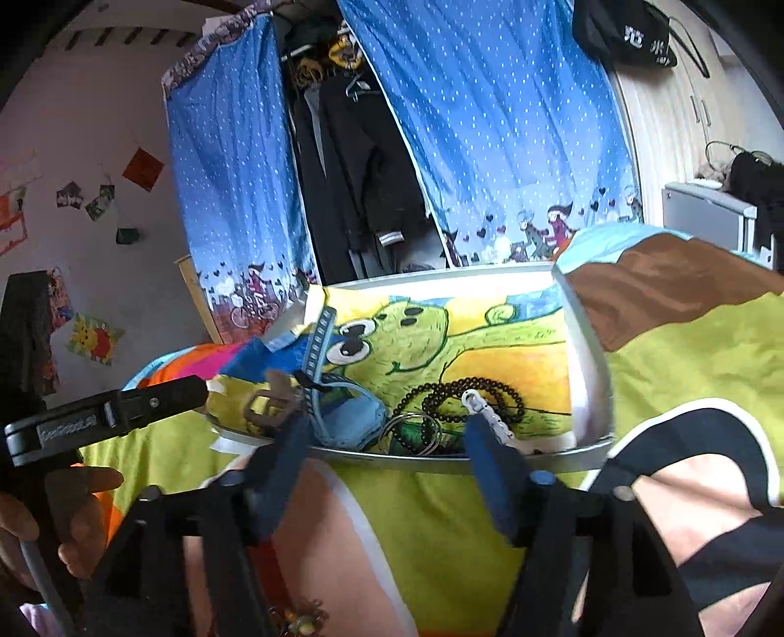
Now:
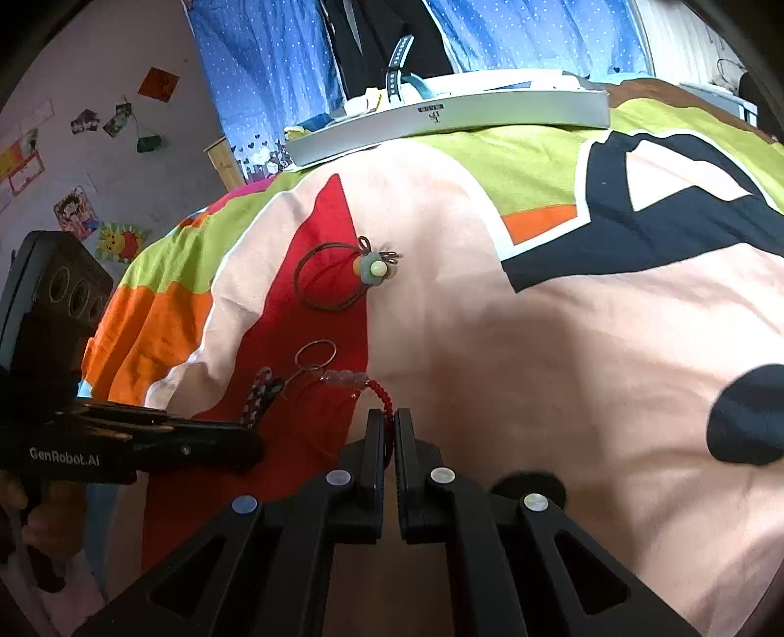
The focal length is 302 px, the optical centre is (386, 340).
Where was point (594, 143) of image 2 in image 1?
hidden
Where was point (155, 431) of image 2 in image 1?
on the gripper
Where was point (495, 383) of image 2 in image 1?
out of view
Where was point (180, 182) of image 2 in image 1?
[154, 284]
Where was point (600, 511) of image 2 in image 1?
on the gripper
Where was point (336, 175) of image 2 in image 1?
hidden
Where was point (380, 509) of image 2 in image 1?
on the gripper
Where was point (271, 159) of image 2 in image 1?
[236, 292]
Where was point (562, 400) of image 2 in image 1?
out of view
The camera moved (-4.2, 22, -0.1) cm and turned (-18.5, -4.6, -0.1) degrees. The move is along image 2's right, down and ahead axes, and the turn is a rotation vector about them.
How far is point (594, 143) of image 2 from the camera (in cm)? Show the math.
In image 1: hidden, so can't triangulate
Estimated depth ≈ 15.1 cm
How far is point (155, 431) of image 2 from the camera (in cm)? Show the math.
In image 1: it moves with the camera, so can't triangulate
Estimated depth ≈ 9.2 cm
